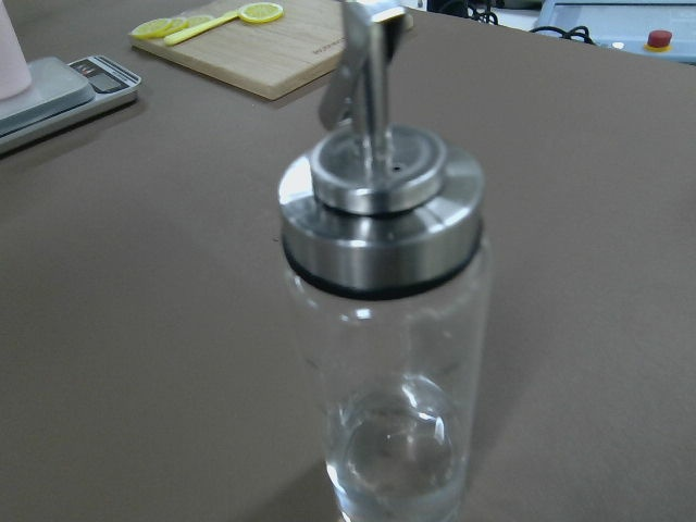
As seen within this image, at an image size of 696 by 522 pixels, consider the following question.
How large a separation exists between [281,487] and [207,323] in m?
0.120

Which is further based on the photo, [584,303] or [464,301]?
[584,303]

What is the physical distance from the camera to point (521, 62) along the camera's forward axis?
545mm

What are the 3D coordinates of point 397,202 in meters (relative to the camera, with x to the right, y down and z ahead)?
(0.011, -0.013, 0.116)

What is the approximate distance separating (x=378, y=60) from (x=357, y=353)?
3.01 inches

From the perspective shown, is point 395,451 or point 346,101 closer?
point 346,101

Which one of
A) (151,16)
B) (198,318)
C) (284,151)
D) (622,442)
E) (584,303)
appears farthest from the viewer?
(151,16)

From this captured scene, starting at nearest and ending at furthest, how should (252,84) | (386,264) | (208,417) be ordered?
(386,264), (208,417), (252,84)

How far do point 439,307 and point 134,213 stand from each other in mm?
351

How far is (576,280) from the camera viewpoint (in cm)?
31.2

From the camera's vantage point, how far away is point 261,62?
1.905 feet

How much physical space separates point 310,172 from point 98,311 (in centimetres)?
26.8

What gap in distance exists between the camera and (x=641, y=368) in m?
0.262

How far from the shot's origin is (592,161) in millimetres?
400

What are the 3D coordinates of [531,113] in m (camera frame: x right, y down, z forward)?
(0.168, -0.135, 0.464)

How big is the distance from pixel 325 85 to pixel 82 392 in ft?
1.310

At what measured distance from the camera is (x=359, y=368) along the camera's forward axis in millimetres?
145

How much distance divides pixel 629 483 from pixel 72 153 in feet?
1.743

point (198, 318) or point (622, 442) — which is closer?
point (622, 442)

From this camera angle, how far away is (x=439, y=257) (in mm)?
120

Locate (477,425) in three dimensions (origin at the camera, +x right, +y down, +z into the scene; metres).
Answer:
(0.064, 0.082, 0.249)

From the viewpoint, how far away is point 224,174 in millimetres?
444

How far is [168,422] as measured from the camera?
0.269 metres
